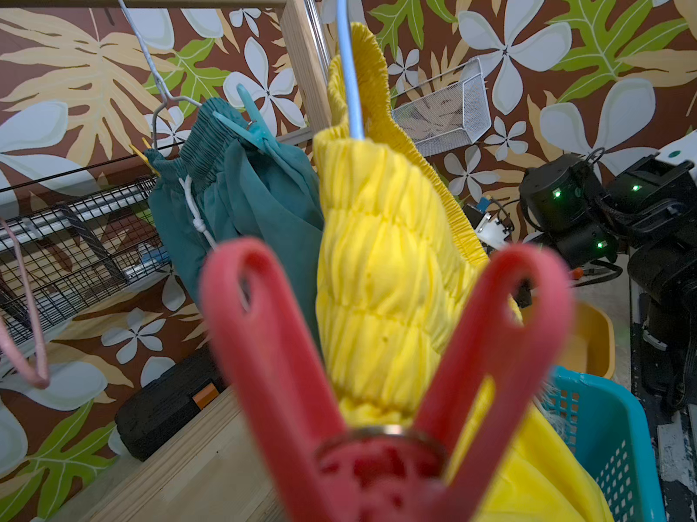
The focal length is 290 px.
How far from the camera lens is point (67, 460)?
553 mm

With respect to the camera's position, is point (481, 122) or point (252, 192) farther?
point (481, 122)

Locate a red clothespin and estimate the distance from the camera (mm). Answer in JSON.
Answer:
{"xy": [381, 462], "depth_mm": 69}

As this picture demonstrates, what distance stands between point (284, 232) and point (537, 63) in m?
0.65

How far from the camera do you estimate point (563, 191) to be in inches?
11.78

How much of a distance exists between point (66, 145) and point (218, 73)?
0.32 metres

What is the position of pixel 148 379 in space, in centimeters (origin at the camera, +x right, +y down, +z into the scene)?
(-39.7, 22.2, 63.1)

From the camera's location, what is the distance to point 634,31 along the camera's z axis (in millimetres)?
455

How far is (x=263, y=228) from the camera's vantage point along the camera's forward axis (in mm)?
241

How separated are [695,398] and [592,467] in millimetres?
170

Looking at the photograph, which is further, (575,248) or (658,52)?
(658,52)

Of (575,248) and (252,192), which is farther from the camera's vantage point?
(575,248)

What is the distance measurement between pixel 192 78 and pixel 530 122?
0.73 m

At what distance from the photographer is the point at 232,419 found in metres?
0.54

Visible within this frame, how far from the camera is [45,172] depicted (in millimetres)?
504

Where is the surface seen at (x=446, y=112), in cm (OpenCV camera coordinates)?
(25.1, -35.5, 72.2)

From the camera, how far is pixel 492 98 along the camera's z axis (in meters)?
0.64

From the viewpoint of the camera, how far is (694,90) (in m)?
0.44

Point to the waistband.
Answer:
(379,270)
